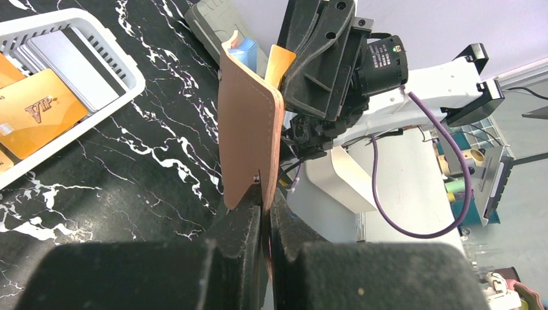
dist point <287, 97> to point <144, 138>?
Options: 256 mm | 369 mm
256 mm
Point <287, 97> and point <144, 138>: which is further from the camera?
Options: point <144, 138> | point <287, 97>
point <144, 138>
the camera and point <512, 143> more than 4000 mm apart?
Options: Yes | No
No
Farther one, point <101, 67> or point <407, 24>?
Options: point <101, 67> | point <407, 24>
point <407, 24>
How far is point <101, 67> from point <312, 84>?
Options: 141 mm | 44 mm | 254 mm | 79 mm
254 mm
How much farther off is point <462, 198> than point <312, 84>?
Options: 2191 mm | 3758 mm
2191 mm
